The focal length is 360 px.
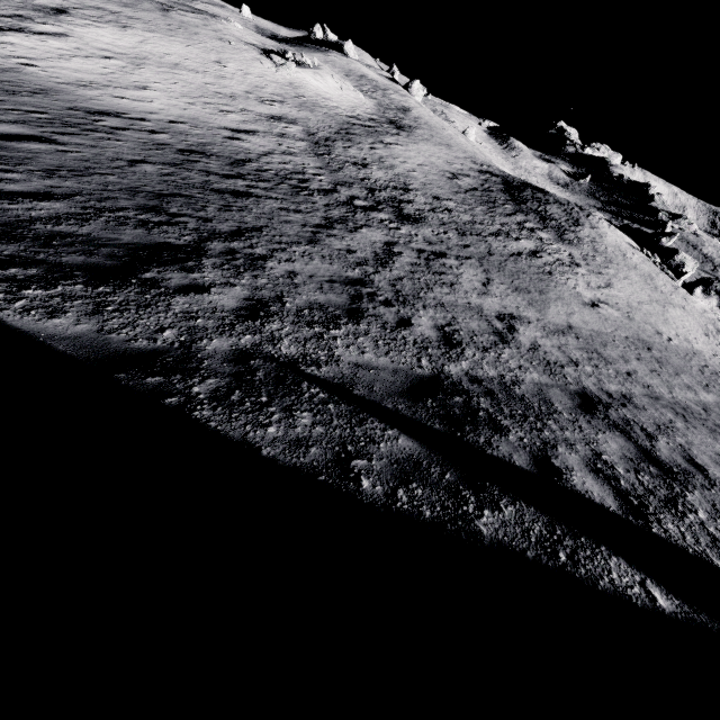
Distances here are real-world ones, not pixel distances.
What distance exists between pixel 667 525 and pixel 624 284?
2089 centimetres

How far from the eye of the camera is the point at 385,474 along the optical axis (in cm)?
349

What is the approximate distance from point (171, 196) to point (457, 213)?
1617 cm

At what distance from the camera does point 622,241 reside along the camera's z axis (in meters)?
28.0

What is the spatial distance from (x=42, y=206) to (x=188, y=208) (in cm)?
312

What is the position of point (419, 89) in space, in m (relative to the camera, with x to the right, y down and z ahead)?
(10.75, -49.23, 65.50)

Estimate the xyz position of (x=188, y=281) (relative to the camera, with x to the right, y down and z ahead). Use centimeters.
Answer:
(-293, -133, 614)

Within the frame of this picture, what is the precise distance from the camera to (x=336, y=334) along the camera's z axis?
247 inches

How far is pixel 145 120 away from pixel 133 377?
59.0 ft

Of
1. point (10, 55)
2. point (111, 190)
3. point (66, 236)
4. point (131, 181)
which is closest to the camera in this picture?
point (66, 236)

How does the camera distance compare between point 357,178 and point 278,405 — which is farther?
point 357,178

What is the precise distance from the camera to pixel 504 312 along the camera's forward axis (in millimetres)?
11117

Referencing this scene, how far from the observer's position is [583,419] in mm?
6508

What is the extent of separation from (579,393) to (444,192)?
20117 millimetres

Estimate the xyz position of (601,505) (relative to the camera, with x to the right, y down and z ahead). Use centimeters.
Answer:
(275, 166, 410)

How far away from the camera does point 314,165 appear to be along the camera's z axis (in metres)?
19.3

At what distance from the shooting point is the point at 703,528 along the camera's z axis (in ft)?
14.9

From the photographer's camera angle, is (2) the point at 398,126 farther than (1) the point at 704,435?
Yes

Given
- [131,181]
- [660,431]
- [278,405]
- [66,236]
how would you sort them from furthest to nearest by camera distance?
[131,181] > [660,431] > [66,236] > [278,405]

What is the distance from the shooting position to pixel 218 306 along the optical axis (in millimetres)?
5766

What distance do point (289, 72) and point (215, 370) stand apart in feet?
126

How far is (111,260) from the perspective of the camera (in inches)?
236

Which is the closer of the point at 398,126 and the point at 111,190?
the point at 111,190
